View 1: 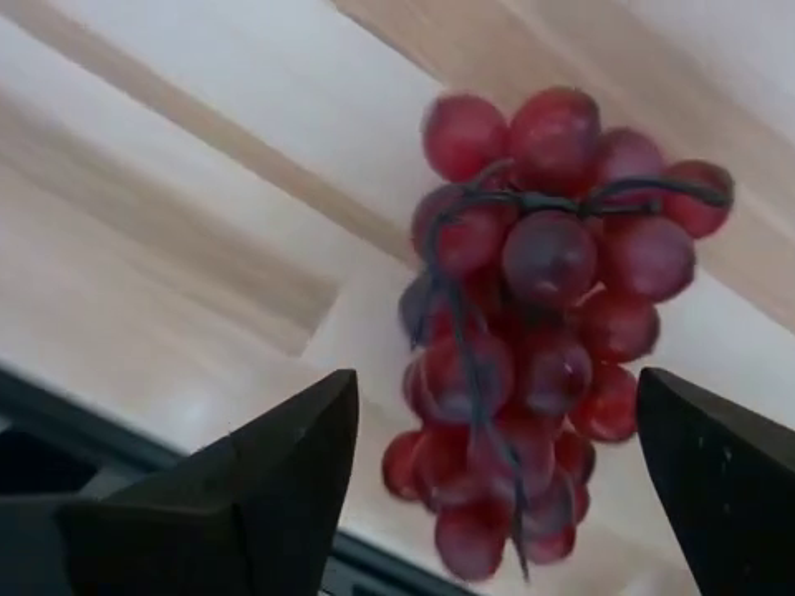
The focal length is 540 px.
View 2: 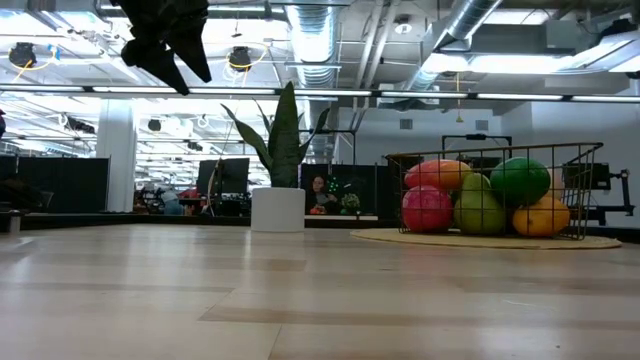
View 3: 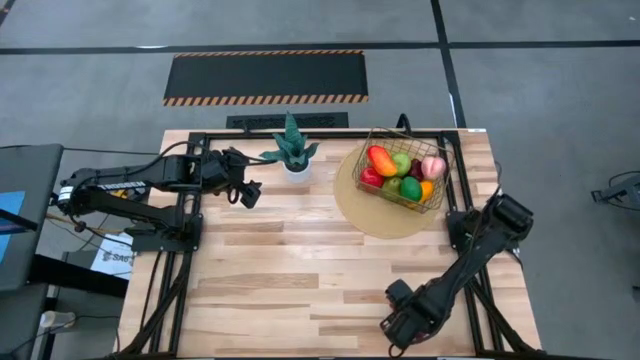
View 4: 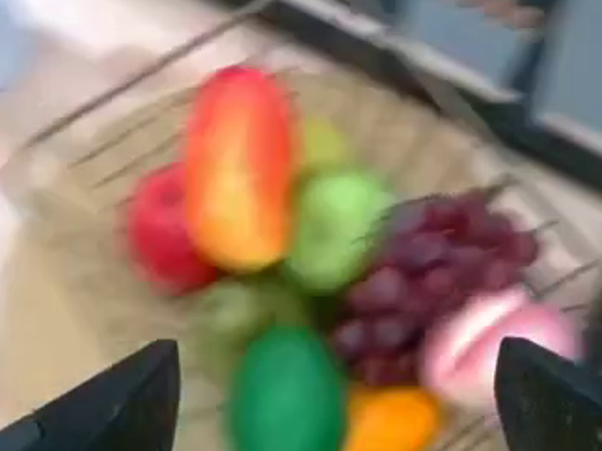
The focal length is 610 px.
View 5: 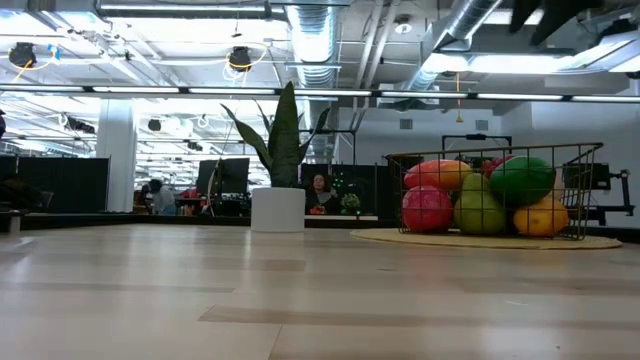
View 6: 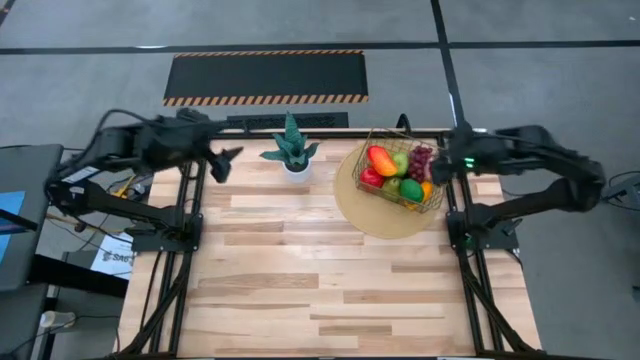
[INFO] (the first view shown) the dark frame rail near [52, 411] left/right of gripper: Left.
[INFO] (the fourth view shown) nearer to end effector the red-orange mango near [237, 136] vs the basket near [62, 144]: The red-orange mango.
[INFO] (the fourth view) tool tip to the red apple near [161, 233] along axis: 24.2 cm.
